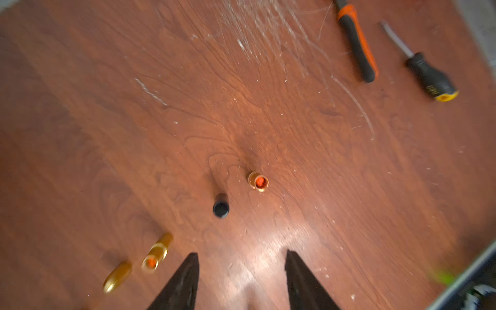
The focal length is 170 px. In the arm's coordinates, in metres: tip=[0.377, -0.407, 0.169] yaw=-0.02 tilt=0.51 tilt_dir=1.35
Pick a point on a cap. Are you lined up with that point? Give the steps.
Cap: at (221, 207)
Spot straight below the gripper: (232, 199)
Error right in the image ≈ -0.015 m
Error up in the image ≈ 0.000 m
Image right, in the arm's axes = (cos(yaw), sin(yaw)) = (cos(-0.02), sin(-0.02)) = (1.000, -0.020)
Image up, in the arm's axes = (-sin(yaw), cos(yaw)) = (0.020, 1.000)
Move = error right × image right + error up × image up = -0.015 × (1.000, -0.020) + 0.000 × (0.020, 1.000) = (-0.015, 0.000) m
Goal = tip + move = (0.377, -0.407) + (-0.015, 0.000) = (0.362, -0.407) m
Length of the move = √((-0.015)² + 0.000²) = 0.015 m
Lined up (within 0.02 m)? 0.015 < 0.02, so yes
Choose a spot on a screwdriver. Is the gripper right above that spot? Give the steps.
Screwdriver: at (429, 78)
Spot straight below the gripper: (232, 199)
Error right in the image ≈ 0.312 m
Error up in the image ≈ 0.175 m
Image right, in the arm's axes = (cos(yaw), sin(yaw)) = (cos(-0.02), sin(-0.02)) = (1.000, -0.020)
Image up, in the arm's axes = (-sin(yaw), cos(yaw)) = (0.020, 1.000)
Move = error right × image right + error up × image up = 0.312 × (1.000, -0.020) + 0.175 × (0.020, 1.000) = (0.316, 0.169) m
Goal = tip + move = (0.377, -0.407) + (0.316, 0.169) = (0.693, -0.238) m
Length of the move = √(0.316² + 0.169²) = 0.358 m
Lined up (within 0.02 m)? 0.358 ≥ 0.02, so no
